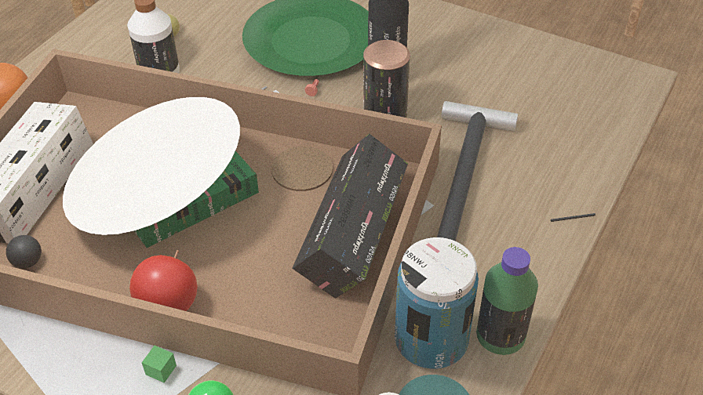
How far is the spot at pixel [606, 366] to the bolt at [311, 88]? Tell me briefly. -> Roughly 85.6 centimeters.
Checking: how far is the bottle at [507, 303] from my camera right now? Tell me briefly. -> Around 97.7 centimeters.
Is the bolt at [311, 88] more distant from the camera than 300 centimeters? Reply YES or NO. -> NO
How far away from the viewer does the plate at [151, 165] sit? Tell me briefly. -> Maybe 118.5 centimeters.
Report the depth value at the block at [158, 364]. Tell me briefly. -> Its depth is about 101.3 centimeters.
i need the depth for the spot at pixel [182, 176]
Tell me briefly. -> The camera is 114.3 centimeters from the spot at pixel [182, 176].
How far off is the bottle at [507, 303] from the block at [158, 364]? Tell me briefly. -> ~40.0 centimeters
